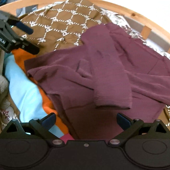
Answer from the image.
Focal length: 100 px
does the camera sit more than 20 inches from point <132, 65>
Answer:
No.
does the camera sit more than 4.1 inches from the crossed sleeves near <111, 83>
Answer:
Yes.
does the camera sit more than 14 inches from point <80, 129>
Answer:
No.
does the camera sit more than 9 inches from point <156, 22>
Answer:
Yes.
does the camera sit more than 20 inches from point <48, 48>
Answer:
No.
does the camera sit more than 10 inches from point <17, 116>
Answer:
No.
